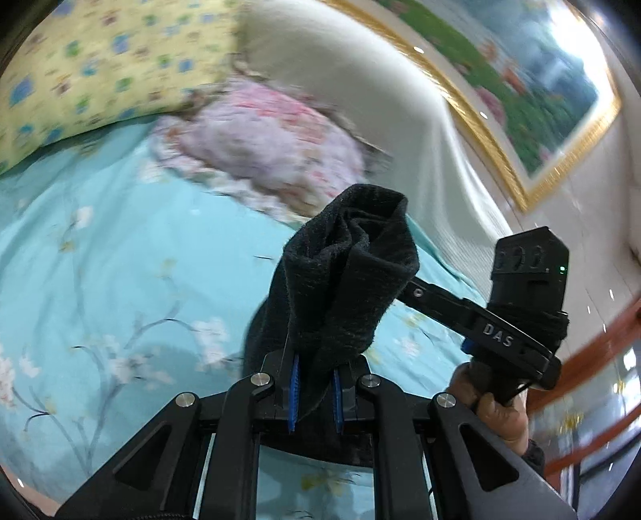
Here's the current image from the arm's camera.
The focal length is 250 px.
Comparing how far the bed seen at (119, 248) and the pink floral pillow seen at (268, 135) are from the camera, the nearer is the bed.
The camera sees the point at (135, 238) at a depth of 250 millimeters.
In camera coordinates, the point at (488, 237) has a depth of 765 millimeters.
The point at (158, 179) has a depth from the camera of 313 millimeters.
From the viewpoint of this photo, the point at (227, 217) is 375 millimeters away.
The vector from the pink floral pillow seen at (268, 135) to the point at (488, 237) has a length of 832 millimeters.
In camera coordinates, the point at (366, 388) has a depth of 72 millimeters.
